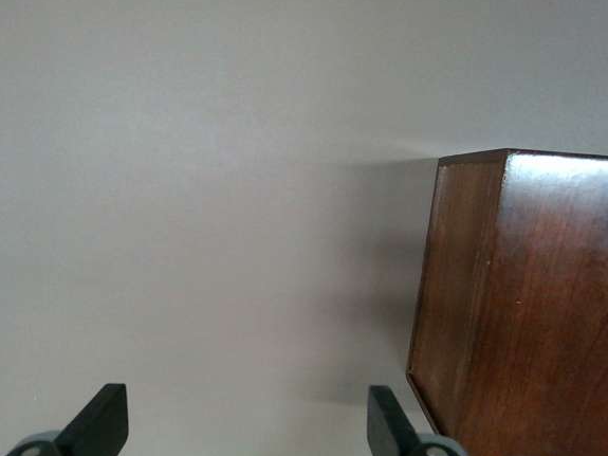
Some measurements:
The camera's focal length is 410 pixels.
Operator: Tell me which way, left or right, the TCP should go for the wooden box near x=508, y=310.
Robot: right
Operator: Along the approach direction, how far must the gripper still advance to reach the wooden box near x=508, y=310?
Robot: 25.4 cm
